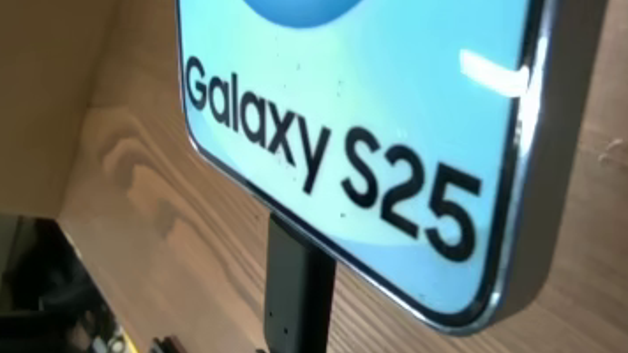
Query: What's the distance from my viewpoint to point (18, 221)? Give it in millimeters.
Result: 2395 mm
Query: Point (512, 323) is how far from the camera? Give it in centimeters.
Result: 34.4 cm
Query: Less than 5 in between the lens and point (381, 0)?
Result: yes
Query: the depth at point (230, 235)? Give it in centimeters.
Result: 55.6 cm
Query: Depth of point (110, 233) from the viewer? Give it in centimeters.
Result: 75.2 cm
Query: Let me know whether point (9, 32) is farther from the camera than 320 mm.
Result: yes
